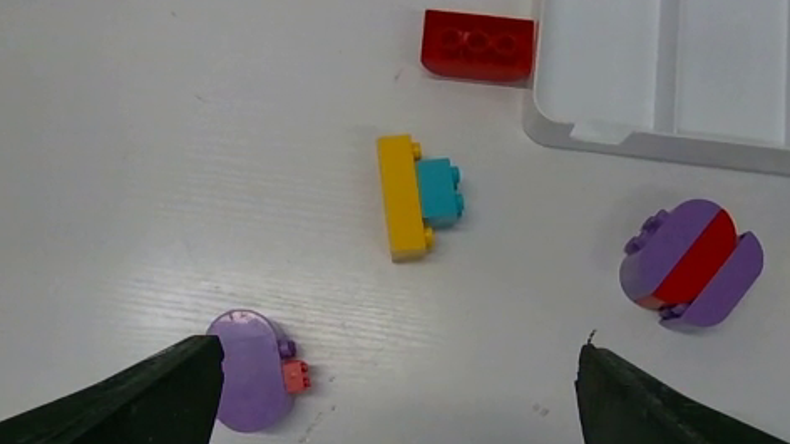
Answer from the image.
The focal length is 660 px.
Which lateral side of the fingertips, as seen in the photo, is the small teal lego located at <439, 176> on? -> Right
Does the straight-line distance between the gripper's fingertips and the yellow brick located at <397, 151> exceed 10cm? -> Yes
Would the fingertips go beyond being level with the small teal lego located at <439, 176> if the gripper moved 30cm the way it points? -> Yes
